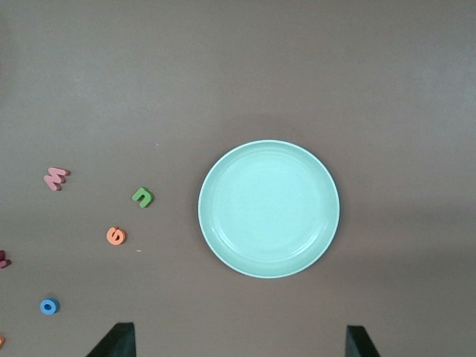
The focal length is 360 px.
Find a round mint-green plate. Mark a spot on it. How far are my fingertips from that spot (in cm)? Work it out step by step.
Where the fingertips would meet: at (243, 333), depth ≈ 16.4 cm
Round mint-green plate: at (268, 197), depth ≈ 52.1 cm
Ahead = object depth - fingertip depth = 52.1 - 16.4 = 35.7 cm
Right of the fingertips ≈ 1.2 cm
Down from the fingertips ≈ -6.8 cm
Straight-line distance = sqrt(ahead^2 + right^2 + down^2) = sqrt(35.7^2 + 1.2^2 + (-6.8)^2) = 36.4 cm
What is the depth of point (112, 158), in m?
0.520
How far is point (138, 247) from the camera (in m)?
0.543
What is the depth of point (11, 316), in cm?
56.7
